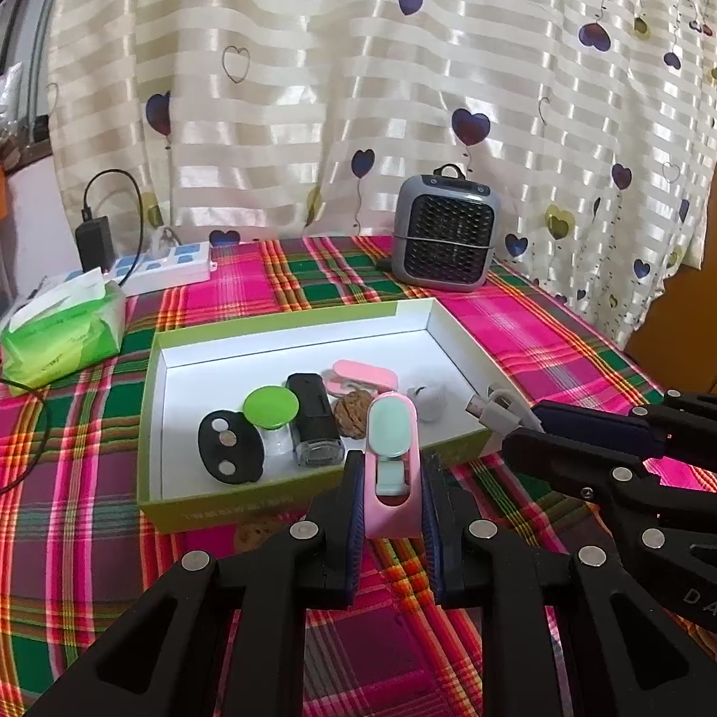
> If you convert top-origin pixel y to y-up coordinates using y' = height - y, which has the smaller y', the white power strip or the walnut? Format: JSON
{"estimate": "the walnut"}
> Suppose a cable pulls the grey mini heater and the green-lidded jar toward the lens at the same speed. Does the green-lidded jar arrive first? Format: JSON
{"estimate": "yes"}
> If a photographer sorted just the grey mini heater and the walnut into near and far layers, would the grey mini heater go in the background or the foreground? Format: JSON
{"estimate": "the background"}
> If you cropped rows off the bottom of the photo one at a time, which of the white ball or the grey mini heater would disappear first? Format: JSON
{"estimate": "the white ball"}
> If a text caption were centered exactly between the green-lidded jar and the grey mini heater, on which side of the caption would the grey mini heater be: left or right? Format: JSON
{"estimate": "right"}
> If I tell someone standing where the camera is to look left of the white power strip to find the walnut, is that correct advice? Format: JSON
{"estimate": "no"}
